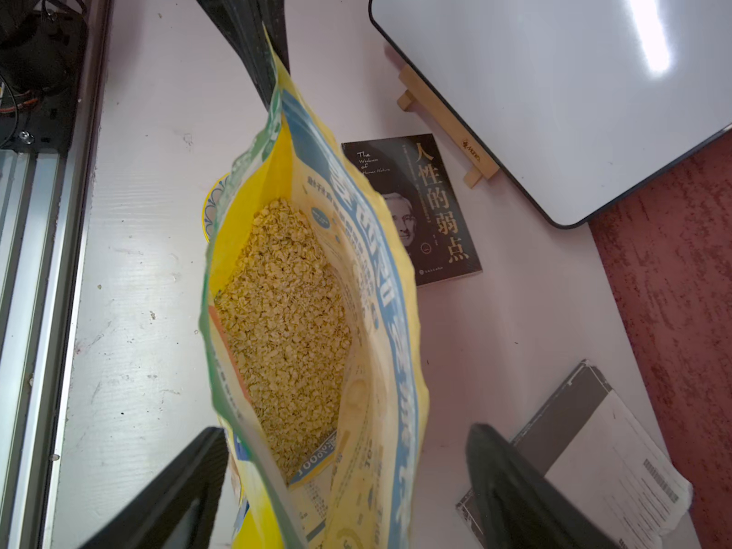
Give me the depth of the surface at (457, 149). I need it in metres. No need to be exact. Around 0.50 metres
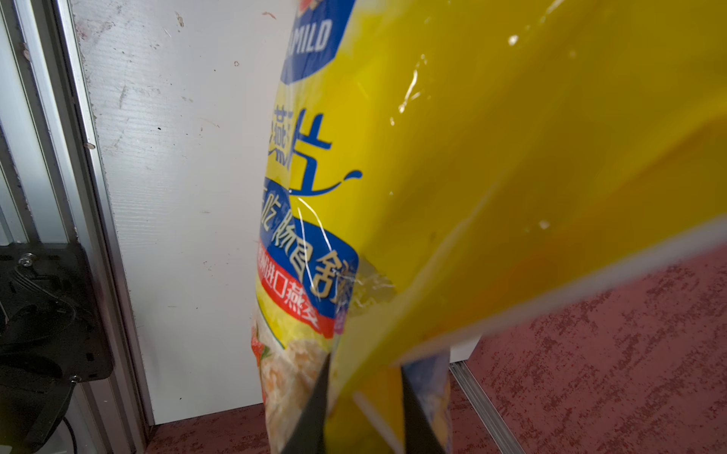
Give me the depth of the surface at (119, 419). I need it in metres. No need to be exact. Around 0.40 metres
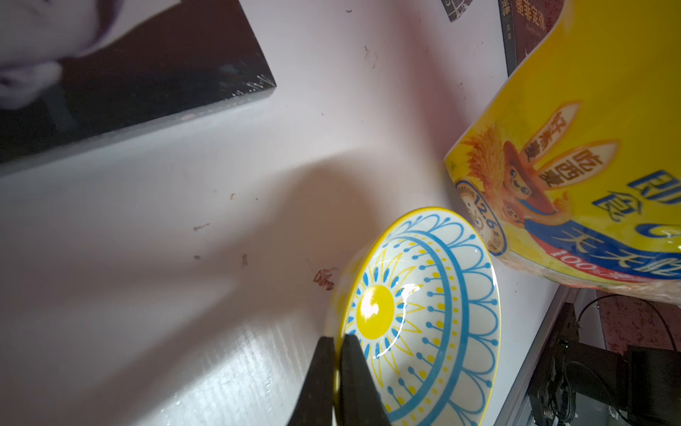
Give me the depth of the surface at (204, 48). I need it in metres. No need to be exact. Around 0.10 metres
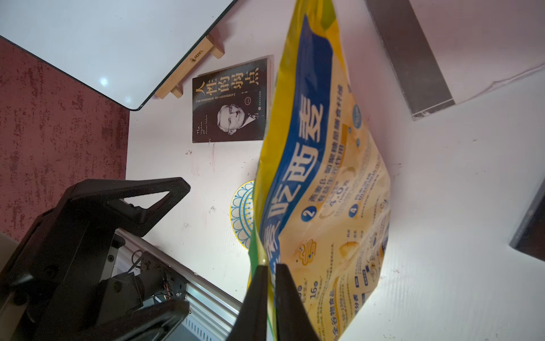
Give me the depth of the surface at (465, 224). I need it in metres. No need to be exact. Around 0.25 metres
